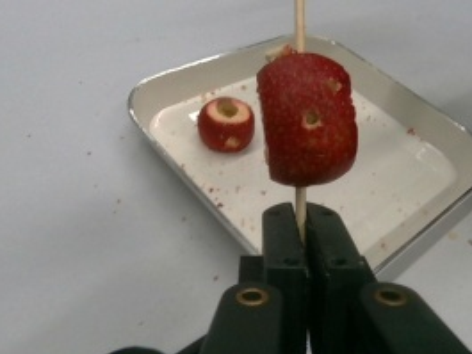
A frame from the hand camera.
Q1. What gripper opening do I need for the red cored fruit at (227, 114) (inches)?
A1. Best guess: 1.1 in.

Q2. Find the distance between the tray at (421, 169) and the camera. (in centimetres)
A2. It's about 21.3 cm away.

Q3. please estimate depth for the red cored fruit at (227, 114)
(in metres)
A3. Close to 0.198 m.

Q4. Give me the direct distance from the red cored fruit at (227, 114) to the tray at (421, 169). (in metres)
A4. Close to 0.110 m.

